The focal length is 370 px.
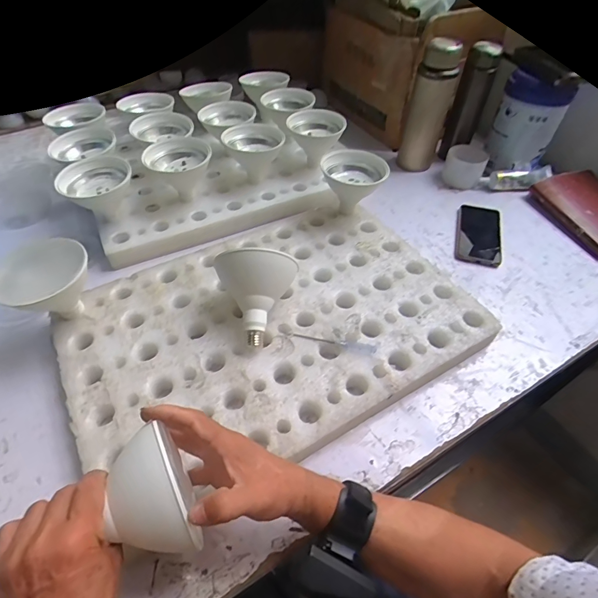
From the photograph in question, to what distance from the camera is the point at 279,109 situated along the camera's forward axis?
2.838 ft

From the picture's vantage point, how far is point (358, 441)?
0.457 metres

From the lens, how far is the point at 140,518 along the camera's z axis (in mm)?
279

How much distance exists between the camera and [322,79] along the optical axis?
112.1cm

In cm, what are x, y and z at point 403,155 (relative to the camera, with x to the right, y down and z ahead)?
(25.8, -35.1, 92.3)

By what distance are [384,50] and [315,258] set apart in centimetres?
56.8

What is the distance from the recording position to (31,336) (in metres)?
0.539

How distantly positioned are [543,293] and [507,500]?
91.0 cm

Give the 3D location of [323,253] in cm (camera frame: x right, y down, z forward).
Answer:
(4.1, -7.7, 63.4)

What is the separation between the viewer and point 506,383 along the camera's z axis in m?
0.521

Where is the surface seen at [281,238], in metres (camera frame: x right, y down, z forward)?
(-0.031, -0.109, 0.673)

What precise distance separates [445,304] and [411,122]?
1.635 ft

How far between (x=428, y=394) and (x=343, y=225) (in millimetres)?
344

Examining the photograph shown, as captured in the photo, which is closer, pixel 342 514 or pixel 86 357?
pixel 342 514

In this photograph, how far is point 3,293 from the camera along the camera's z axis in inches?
17.84

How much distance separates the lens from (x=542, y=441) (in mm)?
1338

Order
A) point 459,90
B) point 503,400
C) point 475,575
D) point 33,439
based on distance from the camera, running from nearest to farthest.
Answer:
point 475,575 → point 33,439 → point 503,400 → point 459,90

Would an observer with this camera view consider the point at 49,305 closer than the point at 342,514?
No

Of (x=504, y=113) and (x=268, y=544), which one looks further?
(x=504, y=113)

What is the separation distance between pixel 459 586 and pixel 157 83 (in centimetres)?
142.2

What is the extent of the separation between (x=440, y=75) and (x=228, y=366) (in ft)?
2.299

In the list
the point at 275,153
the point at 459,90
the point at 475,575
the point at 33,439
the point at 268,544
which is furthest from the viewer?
the point at 459,90

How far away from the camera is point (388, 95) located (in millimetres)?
898
